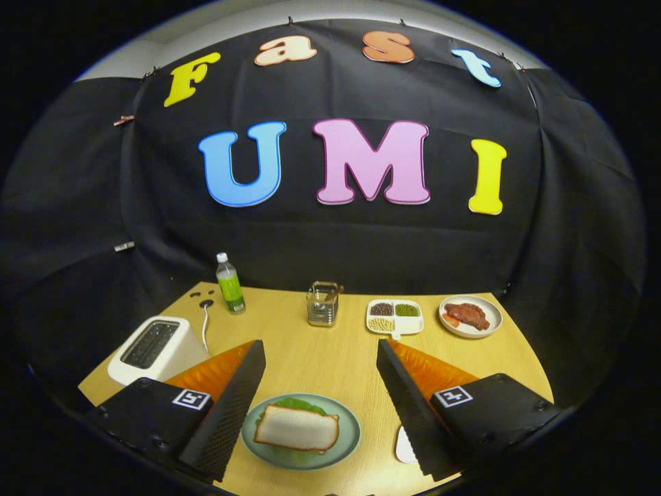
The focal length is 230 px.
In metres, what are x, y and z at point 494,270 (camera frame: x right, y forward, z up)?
(0.630, 0.700, -0.090)

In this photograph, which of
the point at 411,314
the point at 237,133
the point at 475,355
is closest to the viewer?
the point at 475,355

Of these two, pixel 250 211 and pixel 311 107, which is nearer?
pixel 311 107

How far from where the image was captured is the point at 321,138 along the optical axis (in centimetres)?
60.7

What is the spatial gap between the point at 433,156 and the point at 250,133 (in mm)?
582

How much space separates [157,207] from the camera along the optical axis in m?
0.726

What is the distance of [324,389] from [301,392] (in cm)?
4.6

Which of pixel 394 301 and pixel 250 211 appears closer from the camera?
pixel 394 301

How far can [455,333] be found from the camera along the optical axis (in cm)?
46.6

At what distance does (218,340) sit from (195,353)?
18.1 centimetres

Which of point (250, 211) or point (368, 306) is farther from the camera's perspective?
point (250, 211)

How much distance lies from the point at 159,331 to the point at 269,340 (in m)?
0.271

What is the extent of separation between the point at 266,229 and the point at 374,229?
1.136 ft

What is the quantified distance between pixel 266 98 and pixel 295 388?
36.20 inches

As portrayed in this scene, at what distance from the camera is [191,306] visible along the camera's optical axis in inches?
24.47

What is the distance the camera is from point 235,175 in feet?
2.186

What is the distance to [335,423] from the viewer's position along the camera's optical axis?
26.1 cm

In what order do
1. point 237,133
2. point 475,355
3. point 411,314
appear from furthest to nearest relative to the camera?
1. point 237,133
2. point 411,314
3. point 475,355

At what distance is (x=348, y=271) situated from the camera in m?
0.746

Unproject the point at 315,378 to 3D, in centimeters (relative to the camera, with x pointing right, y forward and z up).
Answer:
(-3.0, 38.5, -30.2)

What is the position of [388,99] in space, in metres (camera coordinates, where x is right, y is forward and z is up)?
(0.184, 0.540, 0.533)

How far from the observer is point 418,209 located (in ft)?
2.148

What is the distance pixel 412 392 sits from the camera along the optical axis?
77mm
